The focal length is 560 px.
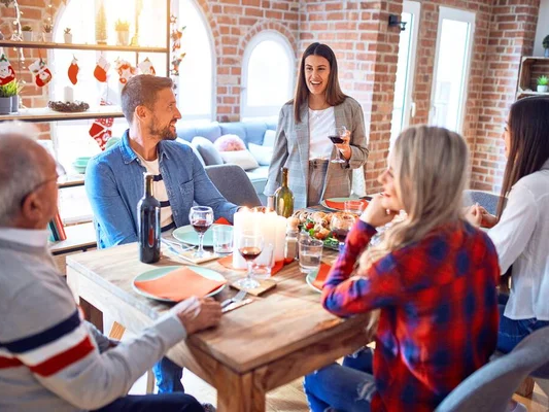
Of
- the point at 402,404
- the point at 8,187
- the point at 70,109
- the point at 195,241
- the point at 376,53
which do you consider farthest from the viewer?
the point at 376,53

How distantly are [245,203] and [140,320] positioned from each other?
4.64ft

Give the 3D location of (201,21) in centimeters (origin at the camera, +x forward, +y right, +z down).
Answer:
(495, -65, -163)

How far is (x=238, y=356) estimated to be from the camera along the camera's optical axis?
46.9 inches

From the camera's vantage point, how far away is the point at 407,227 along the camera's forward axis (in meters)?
1.24

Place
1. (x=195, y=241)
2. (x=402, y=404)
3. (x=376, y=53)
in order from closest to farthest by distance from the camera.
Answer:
(x=402, y=404)
(x=195, y=241)
(x=376, y=53)

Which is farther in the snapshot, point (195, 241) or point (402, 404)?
point (195, 241)

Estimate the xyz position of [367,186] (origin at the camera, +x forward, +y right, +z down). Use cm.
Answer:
(532, 88, -18)

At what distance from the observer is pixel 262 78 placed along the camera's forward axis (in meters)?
5.57

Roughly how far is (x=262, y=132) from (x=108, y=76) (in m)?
1.67

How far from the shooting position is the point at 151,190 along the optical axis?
1677mm

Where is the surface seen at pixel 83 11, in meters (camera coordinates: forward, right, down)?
(4.22, -1.44, -1.46)

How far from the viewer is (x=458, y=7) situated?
20.2 feet

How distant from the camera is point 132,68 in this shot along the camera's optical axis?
12.7ft

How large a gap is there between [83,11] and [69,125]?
2.83 ft

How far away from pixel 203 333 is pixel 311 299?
0.34m

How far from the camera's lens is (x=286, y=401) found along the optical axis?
2291mm

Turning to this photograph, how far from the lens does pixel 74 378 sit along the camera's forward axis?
3.46 feet

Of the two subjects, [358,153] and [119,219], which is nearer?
[119,219]

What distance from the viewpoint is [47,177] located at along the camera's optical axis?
1.11 meters

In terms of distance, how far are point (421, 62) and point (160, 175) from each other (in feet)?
14.4

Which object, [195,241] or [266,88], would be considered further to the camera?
[266,88]

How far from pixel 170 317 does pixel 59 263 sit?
2.45 meters
